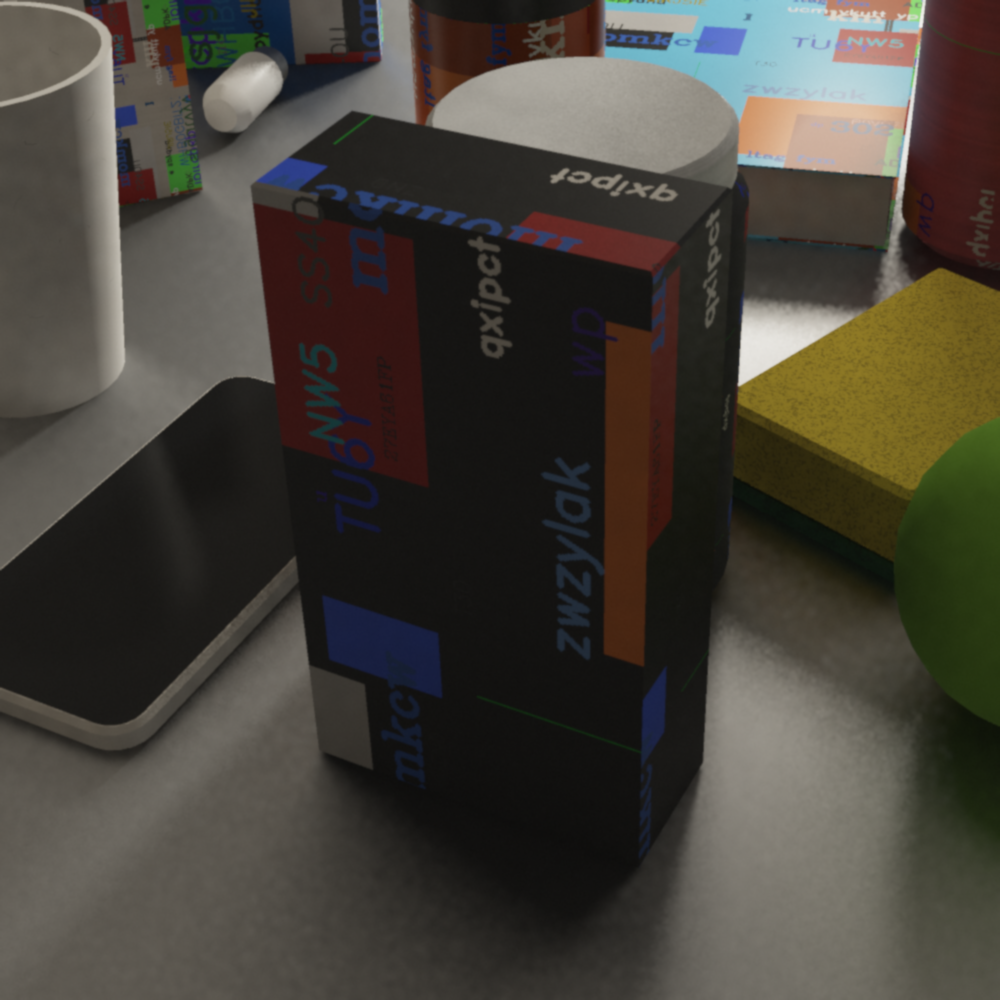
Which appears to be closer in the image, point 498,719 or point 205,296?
point 498,719

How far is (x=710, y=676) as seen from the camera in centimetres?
47.0

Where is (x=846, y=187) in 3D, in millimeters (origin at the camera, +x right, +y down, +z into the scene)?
(122, -110, 640)

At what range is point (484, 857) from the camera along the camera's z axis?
1.386 ft

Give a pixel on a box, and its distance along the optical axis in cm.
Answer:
(501,465), 36.9 cm

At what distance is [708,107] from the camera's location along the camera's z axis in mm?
432

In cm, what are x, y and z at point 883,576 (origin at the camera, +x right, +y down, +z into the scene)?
(10.5, 2.1, 49.9)

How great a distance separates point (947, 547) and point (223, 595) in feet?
0.630

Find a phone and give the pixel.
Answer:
(151, 575)

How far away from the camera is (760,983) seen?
39.1cm

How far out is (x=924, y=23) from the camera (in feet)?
2.011

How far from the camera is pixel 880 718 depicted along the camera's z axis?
0.456 meters

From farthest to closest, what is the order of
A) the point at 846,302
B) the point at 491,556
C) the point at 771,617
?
the point at 846,302, the point at 771,617, the point at 491,556

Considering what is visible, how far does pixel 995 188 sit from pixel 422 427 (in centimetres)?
31.4

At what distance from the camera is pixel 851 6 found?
0.756 m

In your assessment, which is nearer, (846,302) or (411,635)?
(411,635)

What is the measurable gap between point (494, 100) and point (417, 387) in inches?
4.08

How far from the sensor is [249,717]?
46.3cm

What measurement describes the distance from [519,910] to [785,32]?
1.462 feet
